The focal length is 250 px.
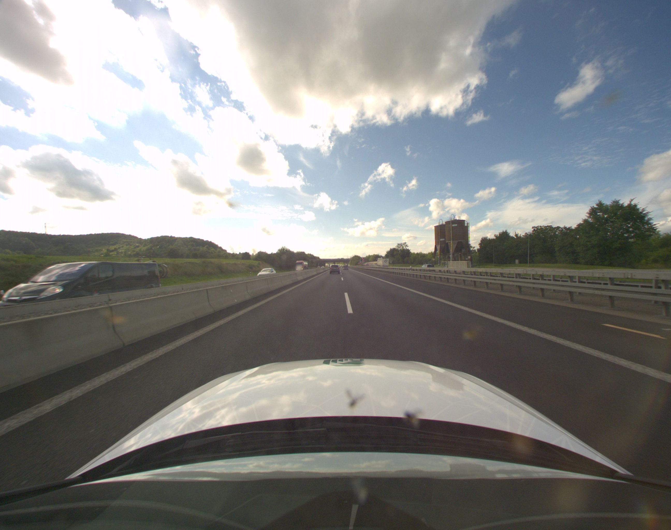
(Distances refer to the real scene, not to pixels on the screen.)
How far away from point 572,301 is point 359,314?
8.12m

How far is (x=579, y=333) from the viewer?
525cm

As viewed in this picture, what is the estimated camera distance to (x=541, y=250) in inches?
2489

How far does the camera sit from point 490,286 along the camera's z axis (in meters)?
15.9

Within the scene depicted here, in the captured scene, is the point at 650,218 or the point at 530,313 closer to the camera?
the point at 530,313

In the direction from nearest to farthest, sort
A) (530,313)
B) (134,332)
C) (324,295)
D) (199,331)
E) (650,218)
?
(134,332) < (199,331) < (530,313) < (324,295) < (650,218)

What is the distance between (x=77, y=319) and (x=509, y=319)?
924cm

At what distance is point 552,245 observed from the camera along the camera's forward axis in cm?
5873

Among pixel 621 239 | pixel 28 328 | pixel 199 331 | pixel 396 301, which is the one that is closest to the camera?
pixel 28 328

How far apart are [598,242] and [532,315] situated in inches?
2152

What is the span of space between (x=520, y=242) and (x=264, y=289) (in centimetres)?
8138

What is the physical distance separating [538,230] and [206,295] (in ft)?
256

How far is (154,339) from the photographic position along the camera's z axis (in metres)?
5.44

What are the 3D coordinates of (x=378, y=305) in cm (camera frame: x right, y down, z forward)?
(141, 153, 935)

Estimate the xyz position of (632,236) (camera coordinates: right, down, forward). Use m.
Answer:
(47.66, -4.41, 40.91)

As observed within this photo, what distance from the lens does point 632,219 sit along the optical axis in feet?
136

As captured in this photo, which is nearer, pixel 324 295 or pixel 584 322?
pixel 584 322

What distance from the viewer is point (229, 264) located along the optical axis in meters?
61.3

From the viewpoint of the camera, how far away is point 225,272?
52027 mm

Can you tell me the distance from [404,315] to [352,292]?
256 inches

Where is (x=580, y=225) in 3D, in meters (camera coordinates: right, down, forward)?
(48.44, -7.59, 50.52)

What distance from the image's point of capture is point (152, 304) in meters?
5.93

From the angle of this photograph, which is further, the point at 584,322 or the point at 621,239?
the point at 621,239
